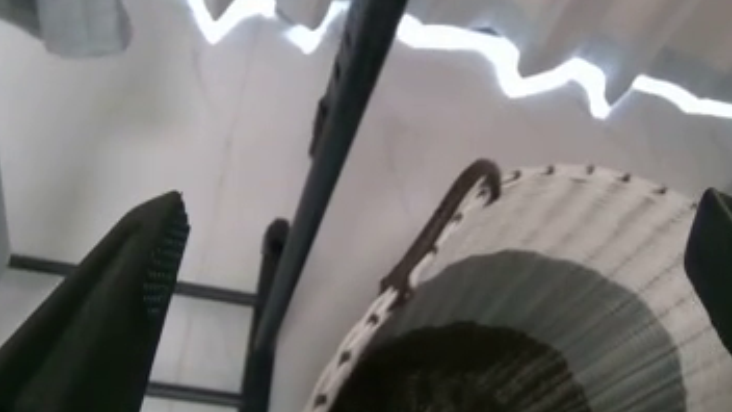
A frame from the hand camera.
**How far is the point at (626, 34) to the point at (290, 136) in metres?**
0.674 m.

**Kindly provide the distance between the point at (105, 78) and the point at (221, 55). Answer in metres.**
0.196 m.

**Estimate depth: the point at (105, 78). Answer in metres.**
1.103 m.

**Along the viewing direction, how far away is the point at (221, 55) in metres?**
1.187 m.

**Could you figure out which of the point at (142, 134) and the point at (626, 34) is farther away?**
The point at (626, 34).

